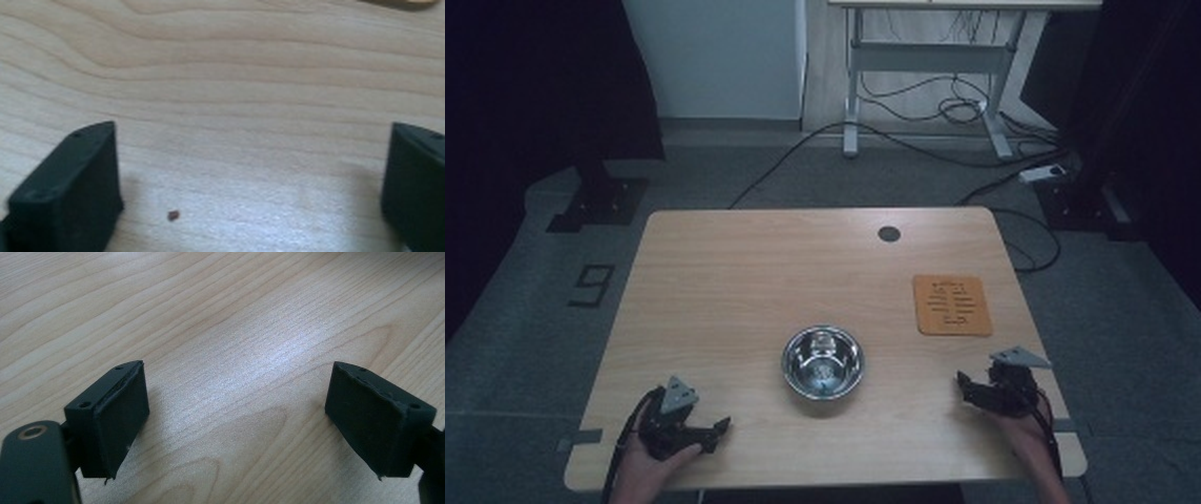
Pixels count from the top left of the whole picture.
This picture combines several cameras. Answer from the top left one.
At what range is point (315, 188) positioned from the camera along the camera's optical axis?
10.8cm

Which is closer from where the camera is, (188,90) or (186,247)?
(186,247)

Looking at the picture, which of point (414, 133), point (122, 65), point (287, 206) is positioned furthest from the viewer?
point (122, 65)

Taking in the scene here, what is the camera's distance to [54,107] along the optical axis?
0.120m

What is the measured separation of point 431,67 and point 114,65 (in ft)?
0.333

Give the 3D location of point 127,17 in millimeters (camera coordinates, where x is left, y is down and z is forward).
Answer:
(33, -38, 138)

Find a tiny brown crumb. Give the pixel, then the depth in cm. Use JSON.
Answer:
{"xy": [171, 216], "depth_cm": 10.3}

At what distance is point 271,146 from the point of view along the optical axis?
11.4cm

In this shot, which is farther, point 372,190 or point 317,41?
point 317,41

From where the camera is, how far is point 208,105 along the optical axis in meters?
0.120

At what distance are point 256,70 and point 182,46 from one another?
2.6 centimetres

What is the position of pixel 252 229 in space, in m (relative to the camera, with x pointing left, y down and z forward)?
(-0.008, 0.026, 0.102)

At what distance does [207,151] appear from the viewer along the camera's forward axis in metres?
0.113

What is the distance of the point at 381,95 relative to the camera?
123 mm

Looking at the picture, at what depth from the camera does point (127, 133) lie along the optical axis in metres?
0.116

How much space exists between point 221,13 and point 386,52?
0.057m

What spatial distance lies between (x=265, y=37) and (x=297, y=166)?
47 mm

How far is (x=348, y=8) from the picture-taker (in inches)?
5.56
